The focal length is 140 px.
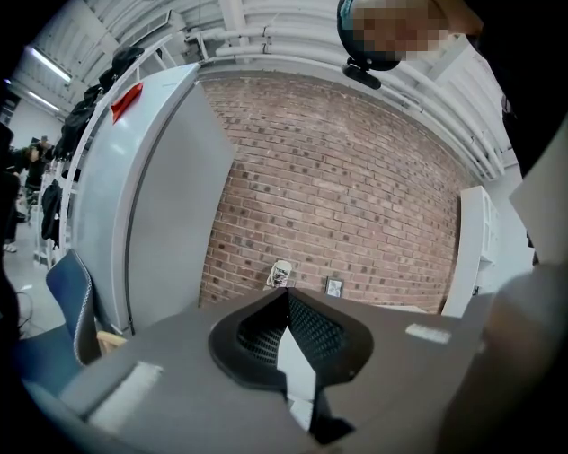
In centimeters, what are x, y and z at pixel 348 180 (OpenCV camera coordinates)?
(40.4, -29.0, 78.2)

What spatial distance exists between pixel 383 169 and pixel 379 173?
5.6 centimetres

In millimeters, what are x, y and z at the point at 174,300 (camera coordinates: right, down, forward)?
(-484, 328, 468)

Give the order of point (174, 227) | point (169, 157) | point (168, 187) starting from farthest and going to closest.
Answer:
1. point (174, 227)
2. point (168, 187)
3. point (169, 157)

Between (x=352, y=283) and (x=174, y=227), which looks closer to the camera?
(x=174, y=227)

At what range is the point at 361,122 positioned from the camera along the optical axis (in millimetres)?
794

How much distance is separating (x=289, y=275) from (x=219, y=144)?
0.78 m

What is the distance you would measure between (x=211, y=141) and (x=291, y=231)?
597 millimetres

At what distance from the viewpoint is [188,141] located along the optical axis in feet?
1.16

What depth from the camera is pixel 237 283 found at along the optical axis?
76.8 centimetres

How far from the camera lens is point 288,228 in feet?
2.54

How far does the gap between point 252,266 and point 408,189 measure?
48.25 inches

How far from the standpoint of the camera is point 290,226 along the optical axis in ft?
2.54

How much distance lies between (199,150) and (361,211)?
90.0cm

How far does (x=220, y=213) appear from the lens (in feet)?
2.55

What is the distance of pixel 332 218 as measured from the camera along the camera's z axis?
0.78 metres

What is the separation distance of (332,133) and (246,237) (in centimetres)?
89.0

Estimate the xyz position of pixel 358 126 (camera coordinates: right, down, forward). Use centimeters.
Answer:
(54.9, -74.1, 79.2)

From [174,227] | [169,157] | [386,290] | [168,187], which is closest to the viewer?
[169,157]

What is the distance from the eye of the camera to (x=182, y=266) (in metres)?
0.51

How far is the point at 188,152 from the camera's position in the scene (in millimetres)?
373

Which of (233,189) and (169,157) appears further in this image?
(233,189)

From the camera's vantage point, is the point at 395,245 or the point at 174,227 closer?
the point at 174,227
